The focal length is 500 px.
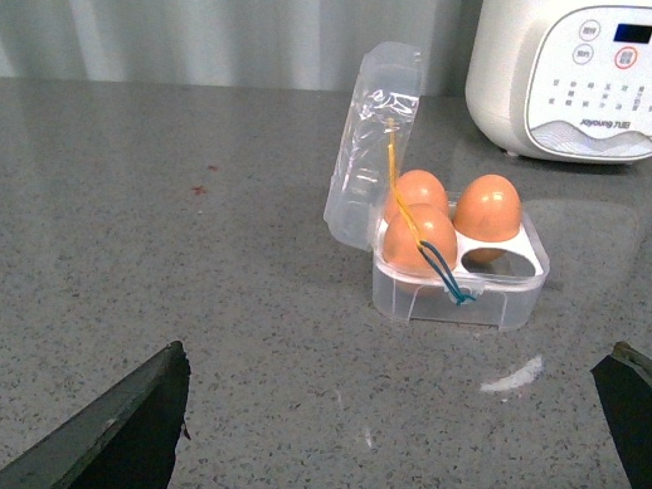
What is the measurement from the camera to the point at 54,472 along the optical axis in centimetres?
6.6

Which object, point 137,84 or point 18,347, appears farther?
point 137,84

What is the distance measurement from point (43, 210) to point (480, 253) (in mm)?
326

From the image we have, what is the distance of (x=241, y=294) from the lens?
0.30m

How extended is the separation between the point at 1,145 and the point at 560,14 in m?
0.53

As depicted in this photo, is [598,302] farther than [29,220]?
No

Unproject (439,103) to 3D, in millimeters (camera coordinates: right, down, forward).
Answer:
(162, -200, 710)

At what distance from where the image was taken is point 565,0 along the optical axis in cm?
40.8

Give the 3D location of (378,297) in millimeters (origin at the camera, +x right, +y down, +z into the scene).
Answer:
(30, 30, 286)

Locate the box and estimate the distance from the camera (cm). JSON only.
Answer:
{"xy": [451, 298], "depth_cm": 26.4}

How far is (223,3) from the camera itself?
2.195 feet

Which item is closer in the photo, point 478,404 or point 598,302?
point 478,404

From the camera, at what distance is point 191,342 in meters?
0.27

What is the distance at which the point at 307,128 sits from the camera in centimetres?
58.9

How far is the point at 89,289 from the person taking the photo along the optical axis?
306 millimetres

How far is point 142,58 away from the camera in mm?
712

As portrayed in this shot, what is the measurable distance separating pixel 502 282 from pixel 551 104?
0.822 feet

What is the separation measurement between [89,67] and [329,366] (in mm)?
654
